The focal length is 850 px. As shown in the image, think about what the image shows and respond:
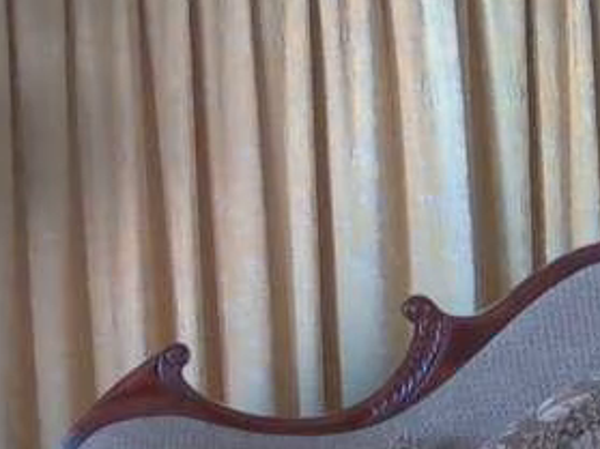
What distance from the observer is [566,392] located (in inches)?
71.05

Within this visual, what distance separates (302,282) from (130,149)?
2.075 ft

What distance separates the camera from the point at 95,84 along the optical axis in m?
2.47

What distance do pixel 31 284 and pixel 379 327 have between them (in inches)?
40.30

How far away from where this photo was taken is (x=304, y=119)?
250.3cm

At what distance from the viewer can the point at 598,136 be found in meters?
2.64

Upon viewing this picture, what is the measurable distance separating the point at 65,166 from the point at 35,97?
22.1 centimetres

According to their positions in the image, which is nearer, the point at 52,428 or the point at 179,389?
the point at 179,389

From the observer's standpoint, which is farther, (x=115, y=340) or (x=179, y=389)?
(x=115, y=340)

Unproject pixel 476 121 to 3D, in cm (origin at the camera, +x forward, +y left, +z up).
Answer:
(258.8, -49.0, 28.9)

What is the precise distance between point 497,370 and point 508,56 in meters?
1.04

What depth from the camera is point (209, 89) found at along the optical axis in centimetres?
250.2

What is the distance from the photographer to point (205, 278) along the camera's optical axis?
247.2 cm

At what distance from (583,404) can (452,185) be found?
0.89 meters

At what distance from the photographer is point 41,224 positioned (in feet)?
7.96

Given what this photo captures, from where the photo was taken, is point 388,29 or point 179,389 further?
point 388,29

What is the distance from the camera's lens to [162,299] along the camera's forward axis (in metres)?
2.45

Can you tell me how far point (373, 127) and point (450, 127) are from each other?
21.0 centimetres

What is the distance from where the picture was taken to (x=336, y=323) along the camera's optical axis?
2499 millimetres

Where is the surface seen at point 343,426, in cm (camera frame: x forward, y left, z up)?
(190.4, -9.3, -45.2)

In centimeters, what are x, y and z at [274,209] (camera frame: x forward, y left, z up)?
(249.7, 8.1, 4.2)
